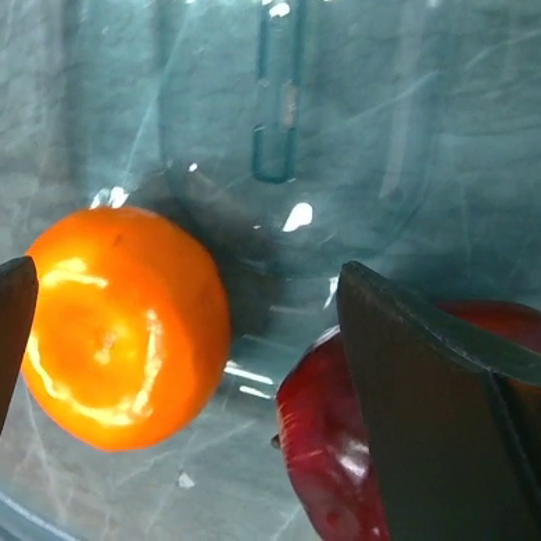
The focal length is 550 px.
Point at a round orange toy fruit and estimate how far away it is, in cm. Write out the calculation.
Pixel: (131, 333)
Edges: (121, 449), (133, 208)
Size in pixels = √((133 - 121)² + (449 - 208)²) = 241 px
Actual size ≈ 8.1 cm
Distance from the camera = focal length · actual size / size in pixels = 550 · 8.1 / 241 = 18.5 cm
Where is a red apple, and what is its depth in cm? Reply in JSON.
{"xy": [322, 433], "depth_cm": 15.2}
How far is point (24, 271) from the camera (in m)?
0.141
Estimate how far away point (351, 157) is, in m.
0.185
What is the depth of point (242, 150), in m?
0.200
